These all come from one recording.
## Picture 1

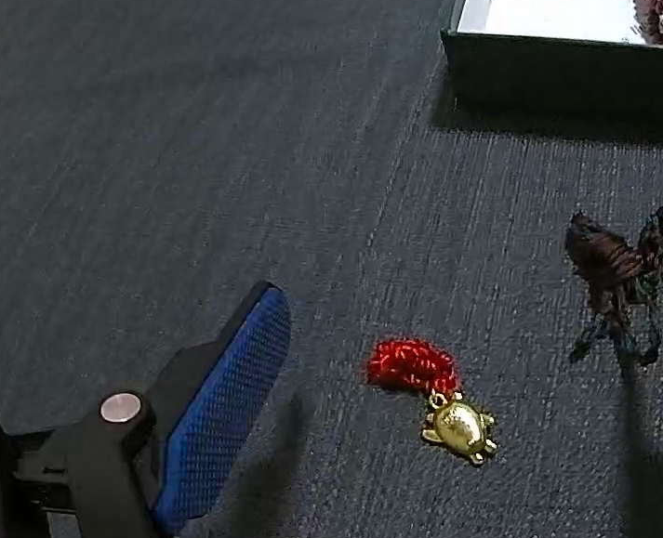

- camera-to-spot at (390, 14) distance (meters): 0.23
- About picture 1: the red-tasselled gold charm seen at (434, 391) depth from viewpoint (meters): 0.15
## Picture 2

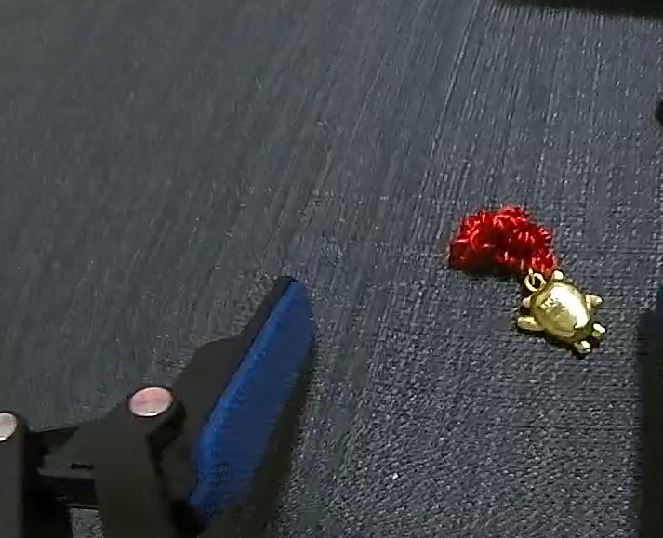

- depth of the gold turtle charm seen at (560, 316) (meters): 0.12
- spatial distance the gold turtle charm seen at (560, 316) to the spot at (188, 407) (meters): 0.08
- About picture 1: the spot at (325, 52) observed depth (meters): 0.23
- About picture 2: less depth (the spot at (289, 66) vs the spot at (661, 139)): spot at (661, 139)
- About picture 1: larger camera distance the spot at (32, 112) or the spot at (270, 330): spot at (32, 112)
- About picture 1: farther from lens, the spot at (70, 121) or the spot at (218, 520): spot at (70, 121)
